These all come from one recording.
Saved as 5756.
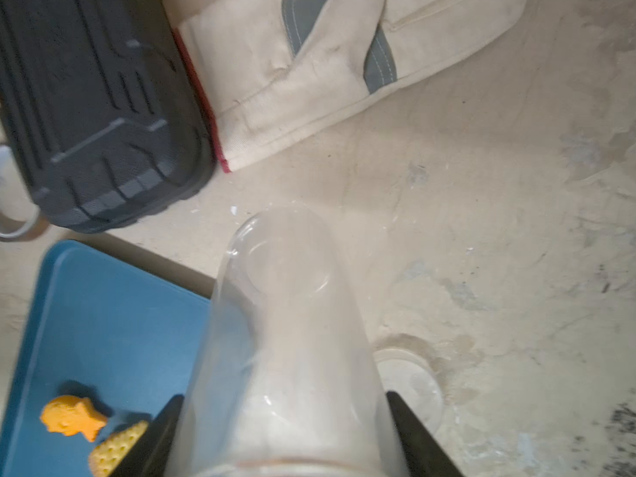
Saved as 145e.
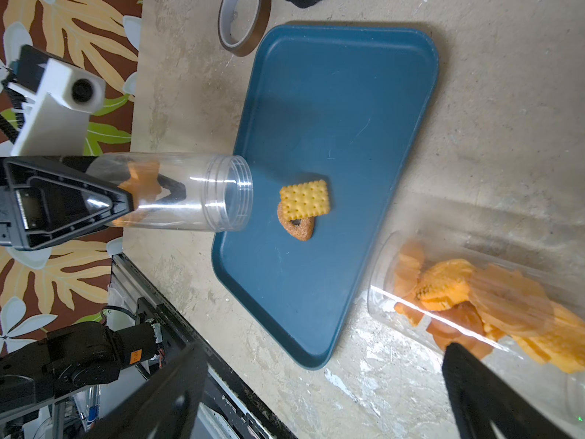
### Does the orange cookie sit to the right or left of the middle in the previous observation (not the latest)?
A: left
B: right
A

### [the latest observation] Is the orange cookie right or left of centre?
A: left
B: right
B

